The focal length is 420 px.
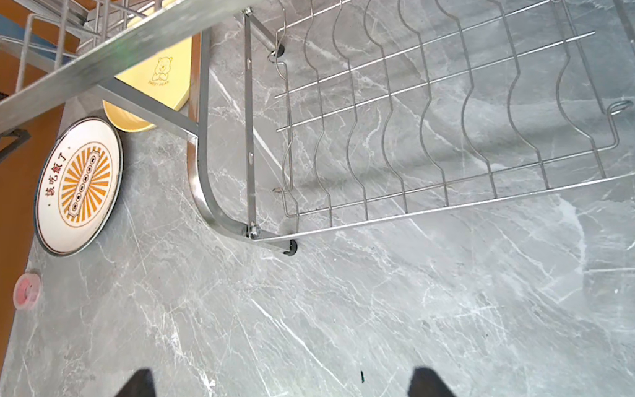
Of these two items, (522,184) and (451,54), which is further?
(451,54)

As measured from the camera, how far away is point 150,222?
542mm

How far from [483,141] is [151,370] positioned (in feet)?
1.410

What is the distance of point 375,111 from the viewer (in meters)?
0.433

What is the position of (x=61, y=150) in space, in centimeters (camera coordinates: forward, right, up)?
(63.6, -41.5, 7.4)

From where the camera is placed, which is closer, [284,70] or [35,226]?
[284,70]

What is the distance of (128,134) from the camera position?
59.7 centimetres

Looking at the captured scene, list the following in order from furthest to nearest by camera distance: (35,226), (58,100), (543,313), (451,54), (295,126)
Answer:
1. (35,226)
2. (295,126)
3. (451,54)
4. (543,313)
5. (58,100)

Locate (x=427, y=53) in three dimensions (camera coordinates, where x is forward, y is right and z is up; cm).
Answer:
(41.9, 10.9, 13.9)

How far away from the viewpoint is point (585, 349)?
0.329 meters

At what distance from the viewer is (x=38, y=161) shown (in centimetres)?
70.6

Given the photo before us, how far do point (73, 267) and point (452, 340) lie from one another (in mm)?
516

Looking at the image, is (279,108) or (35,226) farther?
(35,226)

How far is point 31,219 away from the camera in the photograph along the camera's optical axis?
698 millimetres

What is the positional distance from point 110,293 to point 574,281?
1.690 ft

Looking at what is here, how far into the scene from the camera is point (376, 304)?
0.397 m

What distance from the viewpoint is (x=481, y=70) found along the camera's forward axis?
395 mm

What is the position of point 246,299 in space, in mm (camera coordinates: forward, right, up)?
(457, -80, -99)

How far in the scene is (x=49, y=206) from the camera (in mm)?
632

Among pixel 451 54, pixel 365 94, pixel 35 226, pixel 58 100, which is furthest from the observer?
pixel 35 226

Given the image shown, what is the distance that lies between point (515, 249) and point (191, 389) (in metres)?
0.352

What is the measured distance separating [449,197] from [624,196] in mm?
123

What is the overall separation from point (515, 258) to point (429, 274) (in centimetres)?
6.9
